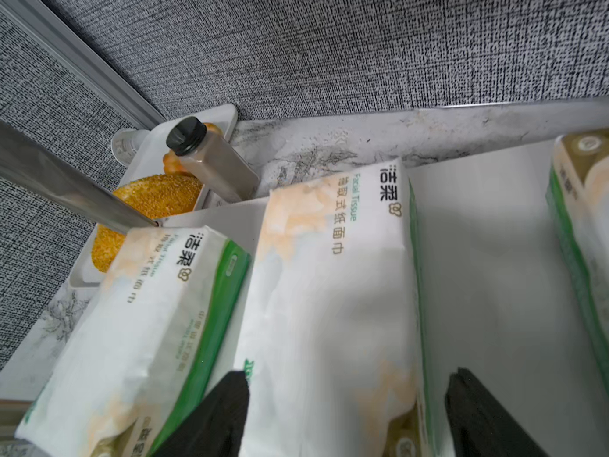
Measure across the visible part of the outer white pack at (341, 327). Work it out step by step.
True span: about 8.6 cm
Edge pixels: (240, 335), (419, 321)
Span in the image = sqrt((419 - 240)^2 + (335 - 321)^2) = 180 px
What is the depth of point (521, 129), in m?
0.282
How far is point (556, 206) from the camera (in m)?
0.149
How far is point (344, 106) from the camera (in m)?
0.418
